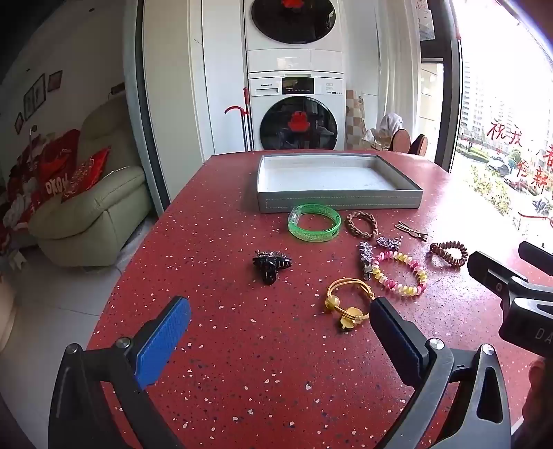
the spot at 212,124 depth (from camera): 1169 mm
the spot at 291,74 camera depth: 988 mm
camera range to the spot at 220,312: 192 mm
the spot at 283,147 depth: 1281 mm
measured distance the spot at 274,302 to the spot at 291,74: 1290 mm
